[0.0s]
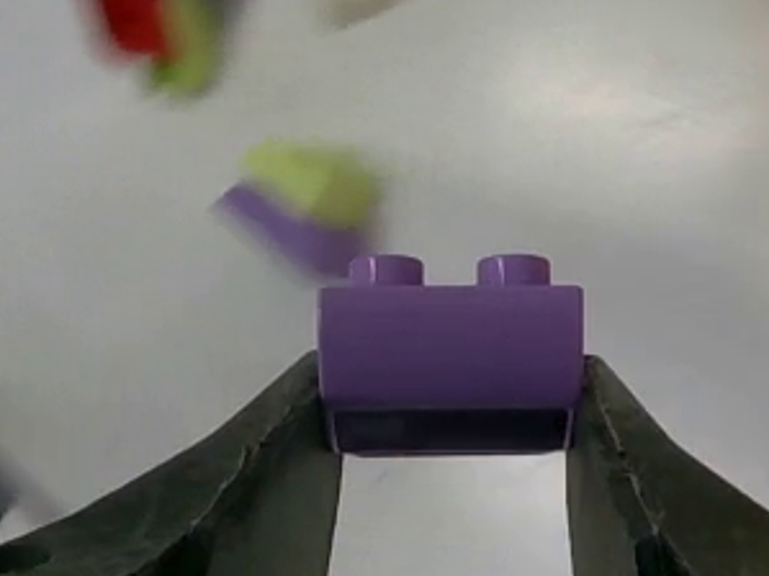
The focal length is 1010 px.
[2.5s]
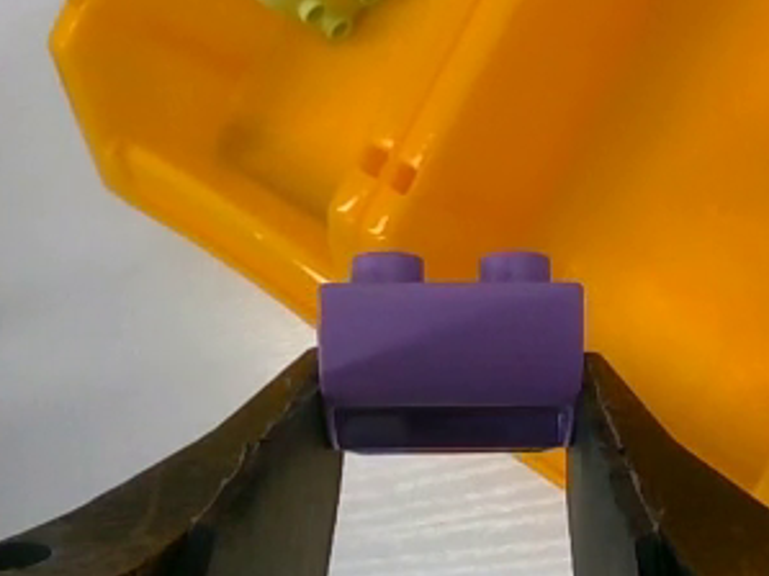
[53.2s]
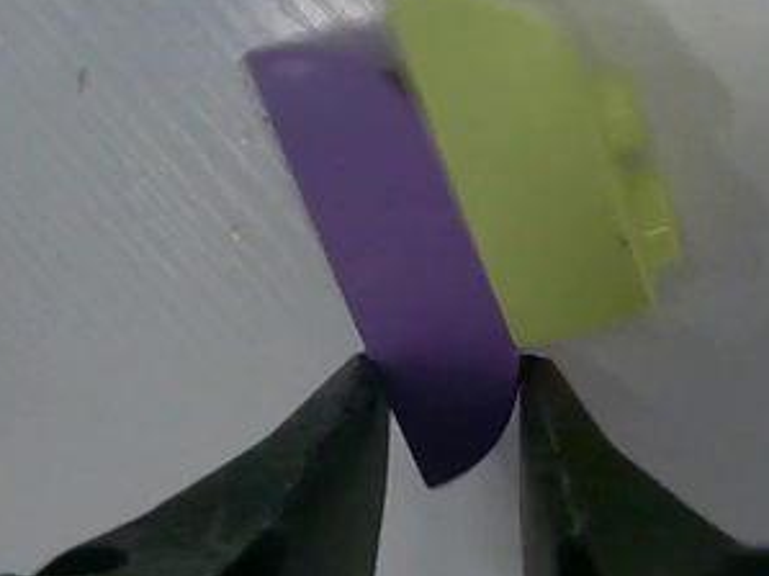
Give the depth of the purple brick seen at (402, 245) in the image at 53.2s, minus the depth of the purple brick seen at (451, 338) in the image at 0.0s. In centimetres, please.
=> 3.6 centimeters
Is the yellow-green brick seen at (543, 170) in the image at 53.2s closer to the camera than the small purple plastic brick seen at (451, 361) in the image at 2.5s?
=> no
